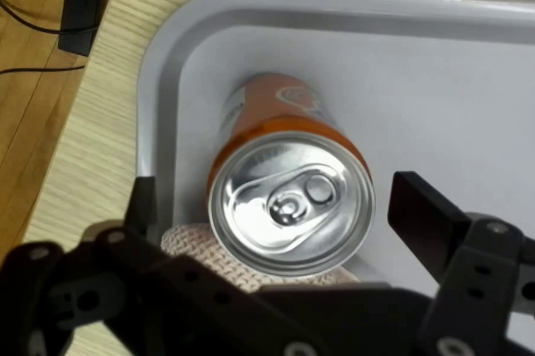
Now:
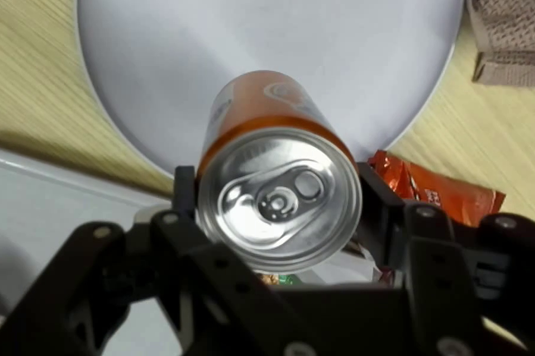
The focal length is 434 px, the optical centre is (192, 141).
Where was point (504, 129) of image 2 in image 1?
out of view
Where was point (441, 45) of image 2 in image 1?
out of view
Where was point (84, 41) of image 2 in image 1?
out of view
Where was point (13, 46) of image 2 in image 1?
out of view
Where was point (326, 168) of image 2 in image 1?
moved
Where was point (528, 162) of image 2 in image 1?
out of view
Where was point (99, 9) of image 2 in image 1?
out of view
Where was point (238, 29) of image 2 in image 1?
out of view
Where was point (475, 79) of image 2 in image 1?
out of view
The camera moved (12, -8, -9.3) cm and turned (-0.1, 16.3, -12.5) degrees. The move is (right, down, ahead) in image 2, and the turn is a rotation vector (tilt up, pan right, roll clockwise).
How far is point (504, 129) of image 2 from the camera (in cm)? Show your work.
In image 1: out of view, so can't triangulate
Depth by eye ~ 35.1 cm
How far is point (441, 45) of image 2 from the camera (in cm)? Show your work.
In image 1: out of view, so can't triangulate
Depth by eye ~ 31.3 cm
